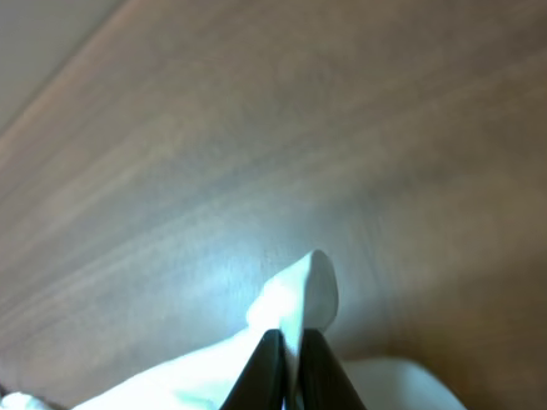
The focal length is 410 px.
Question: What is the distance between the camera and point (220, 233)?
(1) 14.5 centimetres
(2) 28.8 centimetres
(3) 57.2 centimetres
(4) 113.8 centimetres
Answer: 2

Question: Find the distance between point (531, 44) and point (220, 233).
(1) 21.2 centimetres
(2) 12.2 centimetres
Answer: 1

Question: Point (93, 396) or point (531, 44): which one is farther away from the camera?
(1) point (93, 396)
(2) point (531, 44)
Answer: 1

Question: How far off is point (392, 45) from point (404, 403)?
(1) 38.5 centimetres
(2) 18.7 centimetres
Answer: 2

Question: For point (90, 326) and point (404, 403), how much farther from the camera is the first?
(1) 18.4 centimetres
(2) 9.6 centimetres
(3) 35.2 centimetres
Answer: 1

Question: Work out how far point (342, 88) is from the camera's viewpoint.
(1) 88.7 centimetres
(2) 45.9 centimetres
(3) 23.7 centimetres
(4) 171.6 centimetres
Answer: 3

